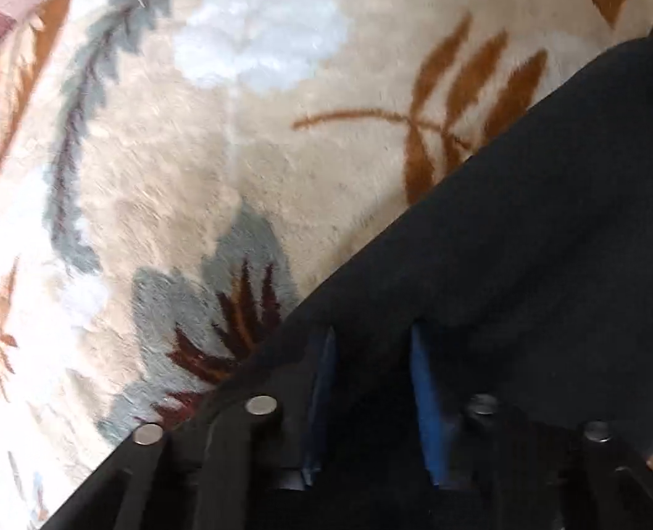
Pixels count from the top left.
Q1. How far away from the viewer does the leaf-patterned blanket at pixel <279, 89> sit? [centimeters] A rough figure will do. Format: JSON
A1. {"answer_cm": 13}

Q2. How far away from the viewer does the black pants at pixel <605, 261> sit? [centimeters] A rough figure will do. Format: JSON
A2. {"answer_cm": 10}

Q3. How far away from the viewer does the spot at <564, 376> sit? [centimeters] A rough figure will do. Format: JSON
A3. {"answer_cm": 10}

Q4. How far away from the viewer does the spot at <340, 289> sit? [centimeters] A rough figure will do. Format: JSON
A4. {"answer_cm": 12}

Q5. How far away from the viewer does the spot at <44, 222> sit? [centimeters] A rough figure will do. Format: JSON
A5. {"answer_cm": 17}

